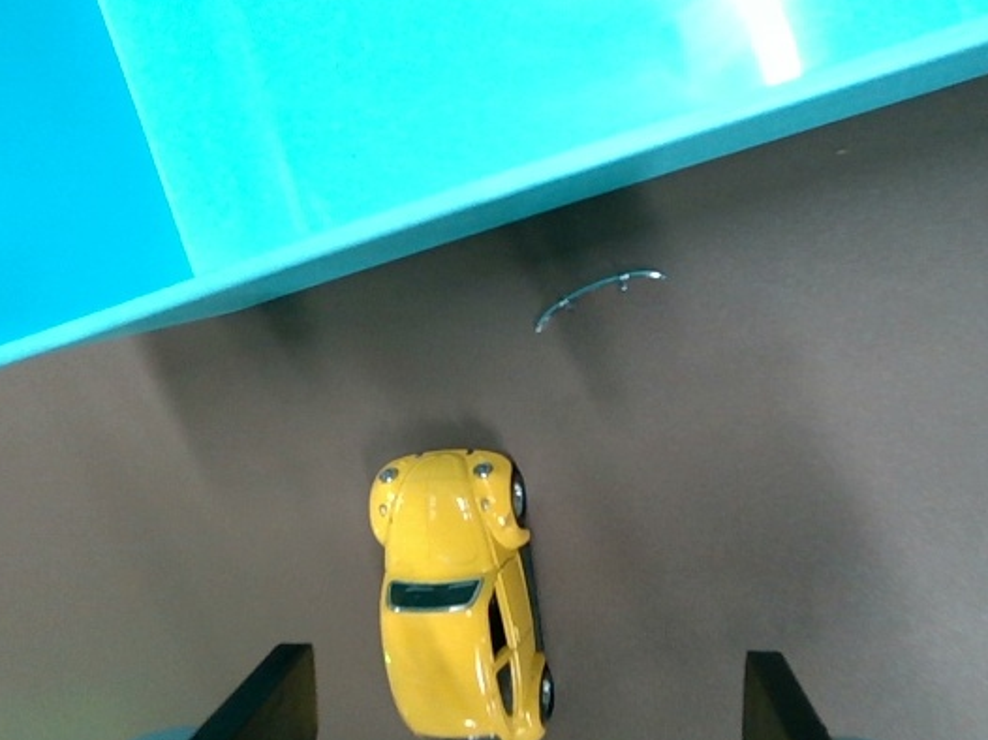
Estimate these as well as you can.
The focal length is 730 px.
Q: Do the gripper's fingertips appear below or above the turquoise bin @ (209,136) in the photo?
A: The gripper's fingertips appear below the turquoise bin @ (209,136) in the photo.
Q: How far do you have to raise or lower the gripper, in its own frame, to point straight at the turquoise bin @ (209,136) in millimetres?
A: Offset is 145 mm up.
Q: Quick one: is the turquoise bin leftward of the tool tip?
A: yep
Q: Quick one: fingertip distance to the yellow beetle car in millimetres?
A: That's about 56 mm.
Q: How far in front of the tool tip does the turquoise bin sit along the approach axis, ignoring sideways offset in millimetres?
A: 80 mm more.
